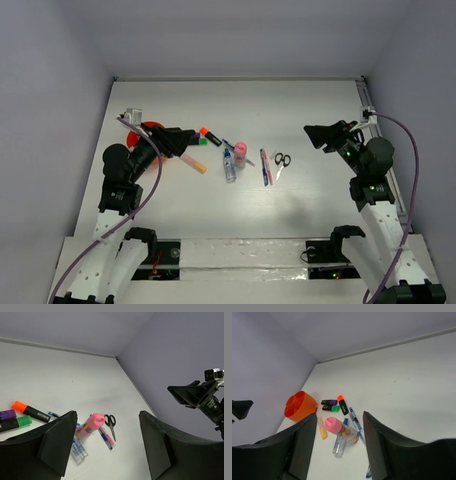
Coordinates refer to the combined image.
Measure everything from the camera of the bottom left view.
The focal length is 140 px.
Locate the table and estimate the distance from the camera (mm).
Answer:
[70, 371], 612 mm

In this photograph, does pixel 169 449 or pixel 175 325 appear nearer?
pixel 169 449

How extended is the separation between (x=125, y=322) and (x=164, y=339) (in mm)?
254

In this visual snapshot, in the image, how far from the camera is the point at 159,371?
866mm

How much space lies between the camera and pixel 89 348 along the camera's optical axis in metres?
0.830

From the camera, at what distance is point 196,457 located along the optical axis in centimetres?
5.1

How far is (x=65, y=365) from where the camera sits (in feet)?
2.027

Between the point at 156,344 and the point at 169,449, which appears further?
the point at 156,344

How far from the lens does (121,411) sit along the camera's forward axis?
2.200ft

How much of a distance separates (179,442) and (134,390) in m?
0.832

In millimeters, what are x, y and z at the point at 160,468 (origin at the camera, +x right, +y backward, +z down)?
(30, -86, 45)

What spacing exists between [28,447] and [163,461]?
0.074 metres

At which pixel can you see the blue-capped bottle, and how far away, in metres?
(79,450), 0.397 metres

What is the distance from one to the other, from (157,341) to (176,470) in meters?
0.907

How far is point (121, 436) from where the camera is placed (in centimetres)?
56.6

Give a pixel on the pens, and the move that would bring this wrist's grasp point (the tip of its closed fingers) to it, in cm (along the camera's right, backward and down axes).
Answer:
(105, 439), offset (-2.0, -35.4, 13.7)

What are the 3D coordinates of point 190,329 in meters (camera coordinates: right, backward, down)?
(0.417, -0.732, -0.371)

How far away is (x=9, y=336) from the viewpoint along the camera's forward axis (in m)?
0.532

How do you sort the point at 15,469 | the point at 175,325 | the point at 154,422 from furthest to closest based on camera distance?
the point at 175,325 > the point at 154,422 > the point at 15,469

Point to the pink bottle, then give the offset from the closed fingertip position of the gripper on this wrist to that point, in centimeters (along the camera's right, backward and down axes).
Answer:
[92,425], offset (-5.2, -22.4, 6.0)

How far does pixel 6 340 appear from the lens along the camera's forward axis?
1.690 ft
